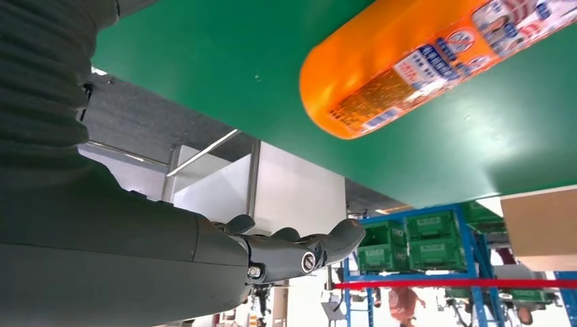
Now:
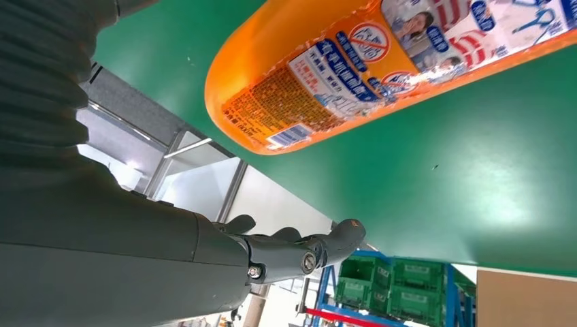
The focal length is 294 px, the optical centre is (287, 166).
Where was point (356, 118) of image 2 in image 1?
[439, 93]
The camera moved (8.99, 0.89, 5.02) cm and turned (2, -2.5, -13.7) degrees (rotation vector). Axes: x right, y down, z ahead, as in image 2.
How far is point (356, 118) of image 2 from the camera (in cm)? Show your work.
Same point in image 1: (439, 93)
Lens distortion: small
Corrected for the turn = (439, 93) rotated by (-2, 2.5, 13.7) degrees = (467, 142)
Shift in x = 467 − 356 = 111 px
Pixels from centre = 467 − 287 = 180 px
Depth = (focal length × move right − pixels from centre × move ahead) / shift = (294 × 8.99 − 180 × 5.02) / 111 = (2643.06 − 903.6) / 111 = 1739.46 / 111 = 15.7 cm
